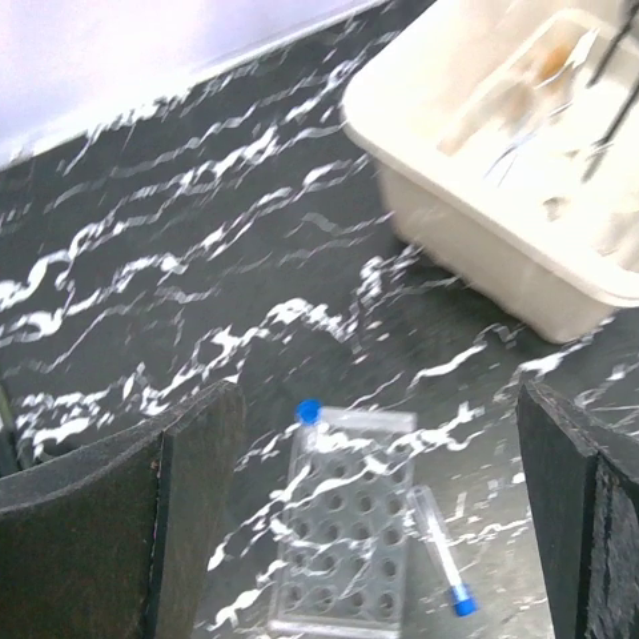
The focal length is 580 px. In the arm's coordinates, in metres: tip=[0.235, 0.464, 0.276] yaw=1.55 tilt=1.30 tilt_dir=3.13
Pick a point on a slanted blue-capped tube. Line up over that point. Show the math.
Slanted blue-capped tube: pixel (427, 515)
Where the gripper would land: (400, 510)
Offset right in the picture ≈ 0.018 m
Offset up in the picture ≈ -0.004 m
Picture right, in the arm's axes = (cos(yaw), sin(yaw)) = (cos(1.55), sin(1.55)) = (0.021, 1.000)
Picture up, in the arm's axes = (-sin(yaw), cos(yaw)) = (-1.000, 0.021)
Move = offset right · picture right + offset up · picture up = 0.018 · (0.021, 1.000) + (-0.004) · (-1.000, 0.021) = (0.004, 0.018) m
Goal = tip + move = (0.235, 0.464) + (0.004, 0.018) = (0.239, 0.482) m
Distance to move = √(0.004² + 0.018²) = 0.018 m
Lined up before moving (within 0.02 m)? 0.018 < 0.02, so yes
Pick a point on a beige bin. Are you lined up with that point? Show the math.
Beige bin: pixel (533, 256)
Where the gripper would land: (400, 510)
Offset right in the picture ≈ 0.075 m
Offset up in the picture ≈ 0.113 m
Picture right, in the arm's axes = (cos(yaw), sin(yaw)) = (cos(1.55), sin(1.55)) = (0.021, 1.000)
Picture up, in the arm's axes = (-sin(yaw), cos(yaw)) = (-1.000, 0.021)
Move = offset right · picture right + offset up · picture up = 0.075 · (0.021, 1.000) + 0.113 · (-1.000, 0.021) = (-0.111, 0.077) m
Goal = tip + move = (0.235, 0.464) + (-0.111, 0.077) = (0.124, 0.541) m
Distance to move = √((-0.111)² + 0.077²) = 0.135 m
Lined up (within 0.02 m)? 0.135 ≥ 0.02, so no
